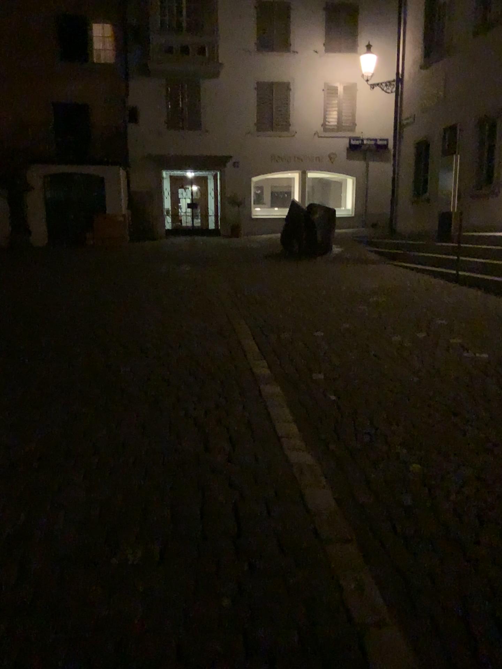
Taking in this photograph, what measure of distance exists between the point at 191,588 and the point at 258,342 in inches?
124

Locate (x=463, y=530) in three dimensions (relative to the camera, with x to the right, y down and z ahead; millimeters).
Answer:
(871, 833, 2270)

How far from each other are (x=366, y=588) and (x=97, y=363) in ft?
9.84

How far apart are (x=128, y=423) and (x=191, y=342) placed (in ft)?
5.82

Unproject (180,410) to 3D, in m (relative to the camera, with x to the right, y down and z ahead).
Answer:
(-0.44, 0.52, 3.49)

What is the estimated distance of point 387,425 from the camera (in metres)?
3.27

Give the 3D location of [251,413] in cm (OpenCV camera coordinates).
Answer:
(1, 54, 348)

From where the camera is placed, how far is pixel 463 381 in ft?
13.0

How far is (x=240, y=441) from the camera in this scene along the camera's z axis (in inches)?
121

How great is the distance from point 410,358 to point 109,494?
282 centimetres

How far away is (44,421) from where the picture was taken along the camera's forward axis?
326 cm

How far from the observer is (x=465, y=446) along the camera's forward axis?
297cm

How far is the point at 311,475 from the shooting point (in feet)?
8.85

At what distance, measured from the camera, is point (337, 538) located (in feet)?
7.34

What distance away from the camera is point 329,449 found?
3.00 m

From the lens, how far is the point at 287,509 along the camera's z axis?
94.9 inches
